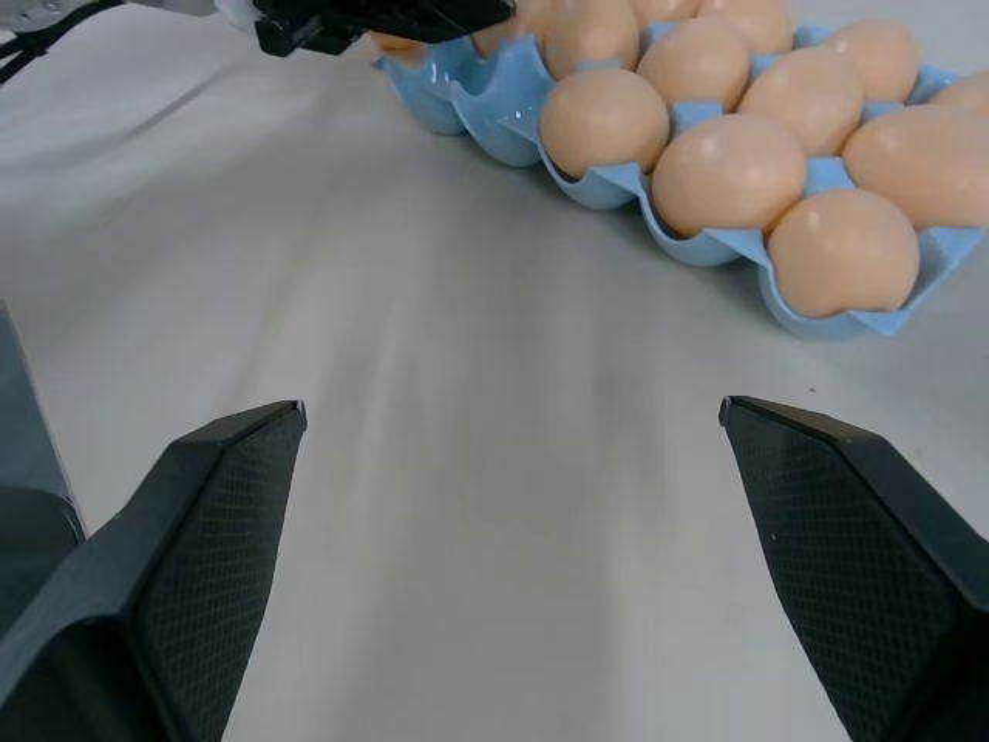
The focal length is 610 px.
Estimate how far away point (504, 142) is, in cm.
24.0
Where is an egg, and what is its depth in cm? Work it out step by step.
Pixel: (733, 170)
Edges: (653, 181), (805, 165)
Size in the image = √((805 − 653)² + (181 − 165)²) = 153 px
Real size ≈ 4.6 cm
Distance = focal length × real size ÷ size in the image = 610 × 4.6 ÷ 153 = 18.3 cm
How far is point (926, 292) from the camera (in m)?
0.179
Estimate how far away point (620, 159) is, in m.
0.211
